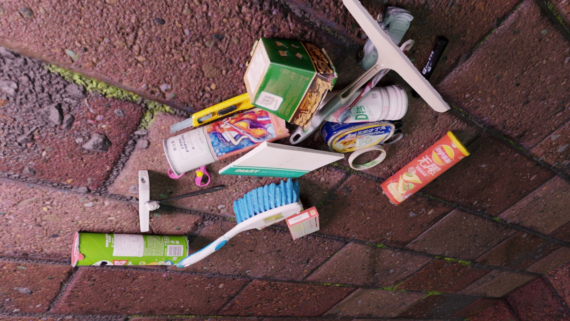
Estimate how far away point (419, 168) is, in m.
0.96
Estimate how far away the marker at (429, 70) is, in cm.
78.7
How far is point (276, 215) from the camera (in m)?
0.95
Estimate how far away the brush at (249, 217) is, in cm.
91.3
